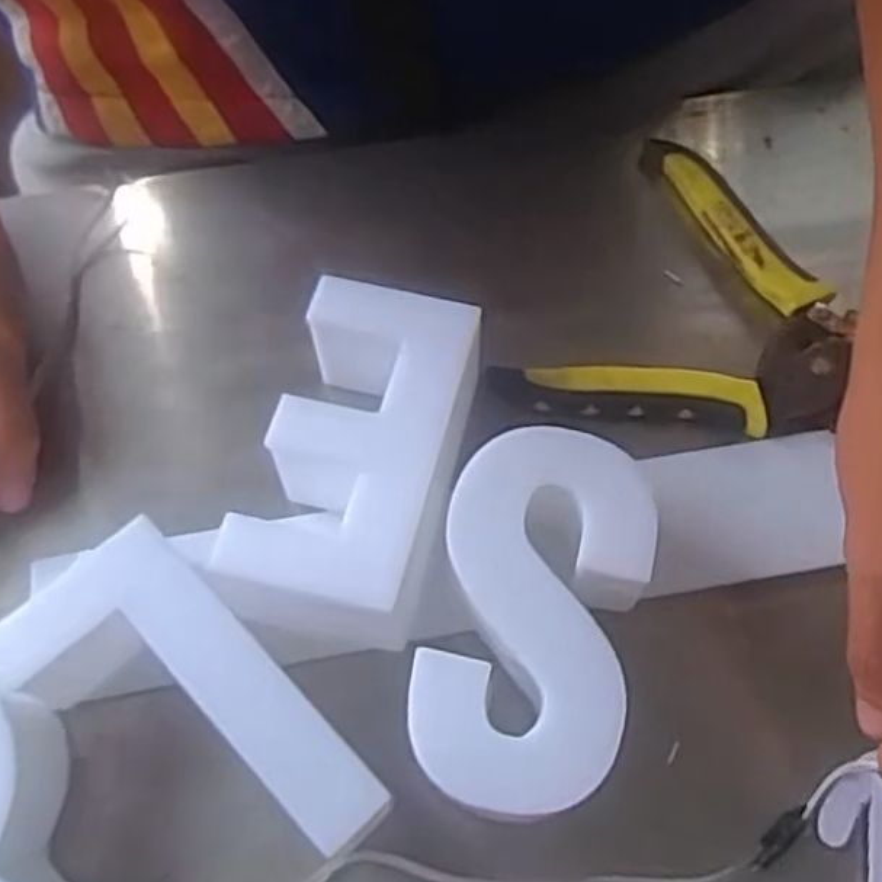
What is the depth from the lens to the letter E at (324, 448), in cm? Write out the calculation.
Edges: (386, 287), (300, 641)
True size parallel to the image plane ≈ 11.9 cm
Size in pixels = √((386 - 300)² + (641 - 287)²) = 364 px
Focal length ≈ 970 px
Distance = focal length · true size / size in pixels = 970 · 11.9 / 364 = 31.7 cm
